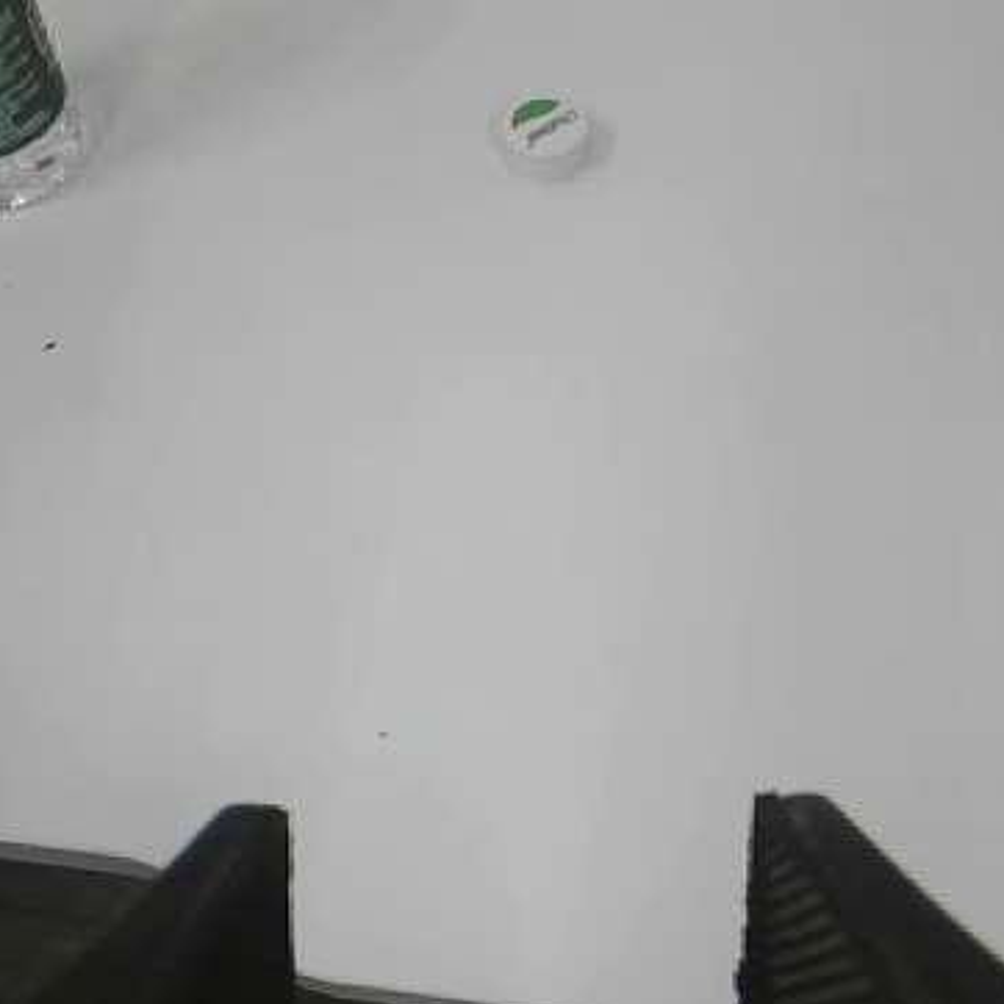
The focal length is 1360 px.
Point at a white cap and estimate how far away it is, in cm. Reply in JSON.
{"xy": [539, 137], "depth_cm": 48.7}
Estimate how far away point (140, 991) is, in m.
0.086
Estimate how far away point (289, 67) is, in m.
0.515
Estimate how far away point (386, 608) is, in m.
0.404
